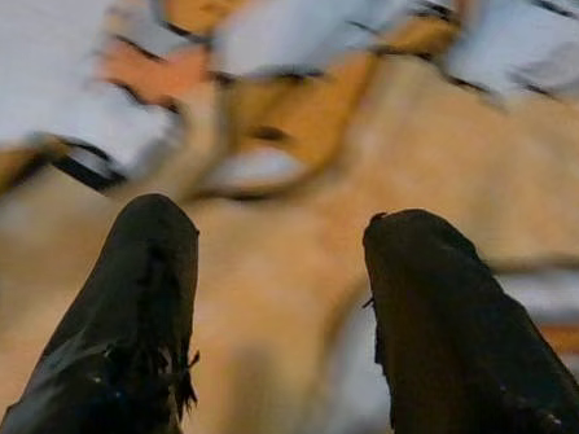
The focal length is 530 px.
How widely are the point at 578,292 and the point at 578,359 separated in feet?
0.08

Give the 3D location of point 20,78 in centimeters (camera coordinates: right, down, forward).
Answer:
(-18.2, -9.3, 33.4)

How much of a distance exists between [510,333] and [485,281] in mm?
10

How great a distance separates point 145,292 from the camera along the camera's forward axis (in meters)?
0.07

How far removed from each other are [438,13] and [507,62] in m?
0.05

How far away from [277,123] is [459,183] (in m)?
0.08

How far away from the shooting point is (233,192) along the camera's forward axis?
22.4 centimetres

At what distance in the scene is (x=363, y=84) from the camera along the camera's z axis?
257 mm

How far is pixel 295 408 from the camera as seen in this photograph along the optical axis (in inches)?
7.01

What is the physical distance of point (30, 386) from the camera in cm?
6.0

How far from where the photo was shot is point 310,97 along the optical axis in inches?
9.78

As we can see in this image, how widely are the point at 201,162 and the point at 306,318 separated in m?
0.08

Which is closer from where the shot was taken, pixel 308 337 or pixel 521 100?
pixel 308 337

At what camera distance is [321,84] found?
25.4cm

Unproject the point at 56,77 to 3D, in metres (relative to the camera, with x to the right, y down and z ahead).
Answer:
(-0.156, -0.093, 0.333)

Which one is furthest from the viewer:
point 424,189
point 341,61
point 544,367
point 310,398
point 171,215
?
point 341,61

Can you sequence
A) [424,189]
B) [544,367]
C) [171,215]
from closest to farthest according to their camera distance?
[544,367]
[171,215]
[424,189]

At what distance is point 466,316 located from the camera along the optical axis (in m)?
0.07

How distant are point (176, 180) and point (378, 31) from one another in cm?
14.1

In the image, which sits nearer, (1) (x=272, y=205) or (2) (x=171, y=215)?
(2) (x=171, y=215)

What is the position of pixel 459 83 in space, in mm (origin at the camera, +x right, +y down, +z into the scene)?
(85, -67, 269)

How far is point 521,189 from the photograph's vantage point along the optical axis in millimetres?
228
